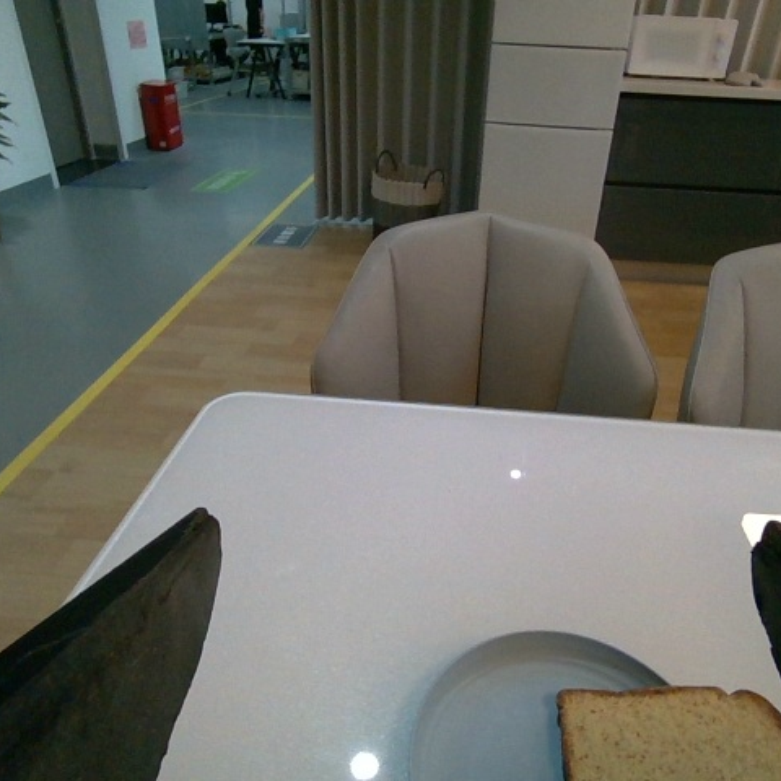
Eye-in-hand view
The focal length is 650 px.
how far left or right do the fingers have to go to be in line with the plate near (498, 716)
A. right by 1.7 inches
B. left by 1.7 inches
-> A. right by 1.7 inches
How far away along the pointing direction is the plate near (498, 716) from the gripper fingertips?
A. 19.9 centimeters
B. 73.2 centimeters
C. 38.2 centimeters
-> A. 19.9 centimeters
